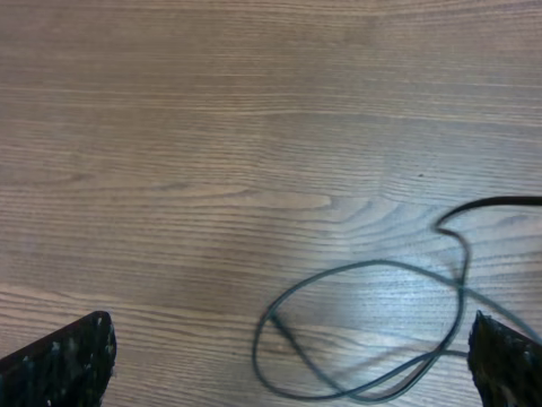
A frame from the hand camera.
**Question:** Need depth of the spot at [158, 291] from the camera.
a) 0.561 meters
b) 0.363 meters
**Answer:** b

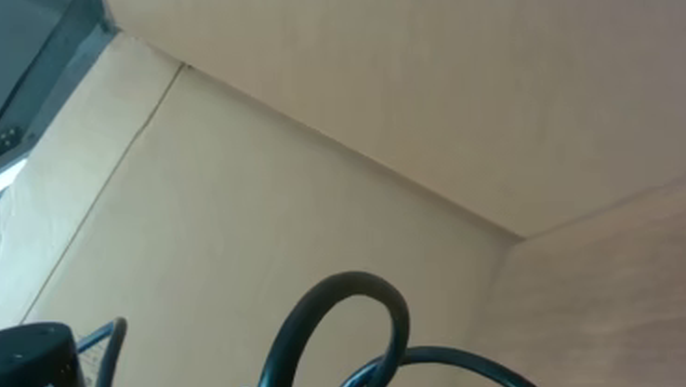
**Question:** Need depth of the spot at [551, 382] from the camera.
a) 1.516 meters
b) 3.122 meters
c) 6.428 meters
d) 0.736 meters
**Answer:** d

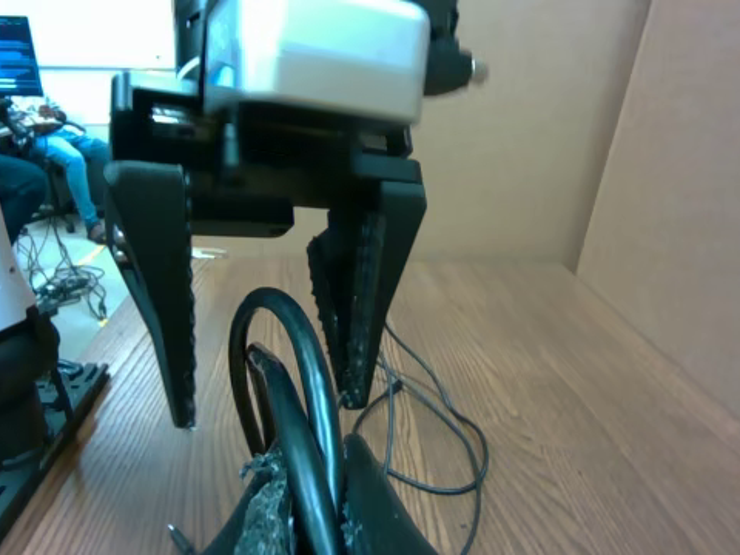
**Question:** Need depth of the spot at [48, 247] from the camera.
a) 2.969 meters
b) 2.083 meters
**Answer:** a

